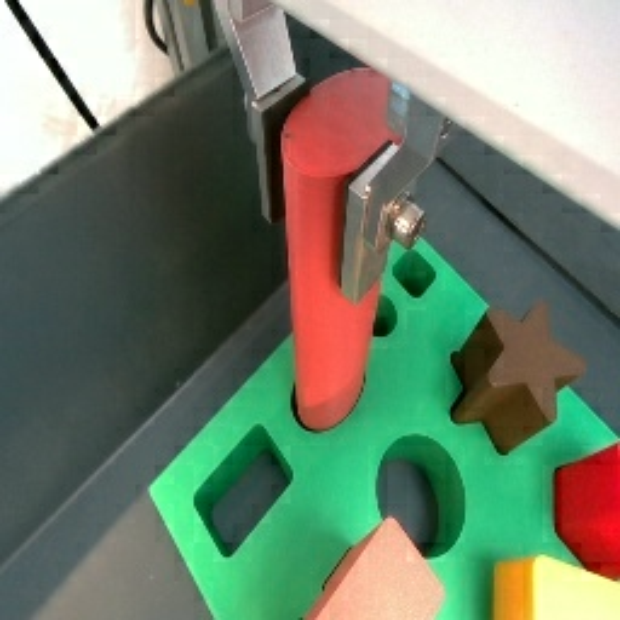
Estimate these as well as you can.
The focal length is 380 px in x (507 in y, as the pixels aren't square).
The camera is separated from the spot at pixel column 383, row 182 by 108 mm.
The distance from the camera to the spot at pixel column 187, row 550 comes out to 209 mm.
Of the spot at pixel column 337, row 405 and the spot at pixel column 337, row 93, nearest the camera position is the spot at pixel column 337, row 93.
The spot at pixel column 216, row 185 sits 252 mm from the camera.
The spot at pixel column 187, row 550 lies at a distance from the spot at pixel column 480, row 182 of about 344 mm.
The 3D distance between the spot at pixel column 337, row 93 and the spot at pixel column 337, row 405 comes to 130 mm.
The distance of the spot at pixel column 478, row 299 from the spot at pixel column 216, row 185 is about 193 mm.
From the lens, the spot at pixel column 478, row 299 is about 271 mm away.
